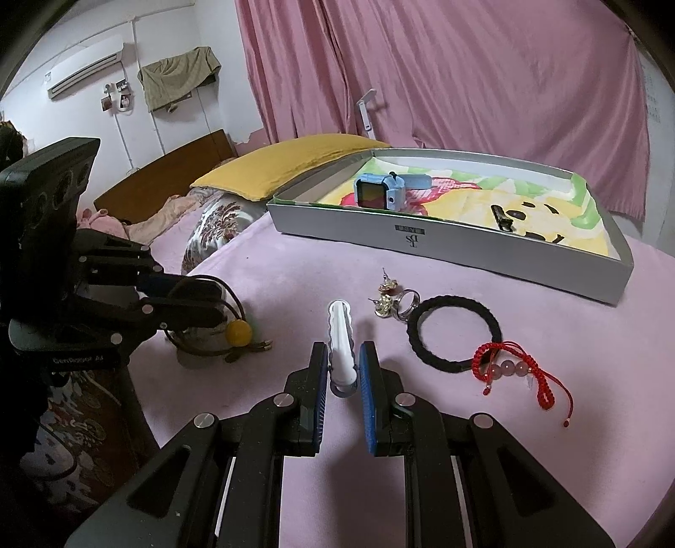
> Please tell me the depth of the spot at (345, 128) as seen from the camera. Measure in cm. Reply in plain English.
I'd say 140.5 cm.
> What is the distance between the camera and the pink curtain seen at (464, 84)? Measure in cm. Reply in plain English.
It's about 84.4 cm away.
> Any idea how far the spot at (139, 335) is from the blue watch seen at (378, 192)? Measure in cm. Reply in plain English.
Close to 23.0 cm.
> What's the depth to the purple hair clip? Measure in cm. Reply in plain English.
This photo doesn't show any purple hair clip.
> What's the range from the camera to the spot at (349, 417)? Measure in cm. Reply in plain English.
Roughly 11.8 cm.
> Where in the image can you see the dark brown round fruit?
I don't see a dark brown round fruit.
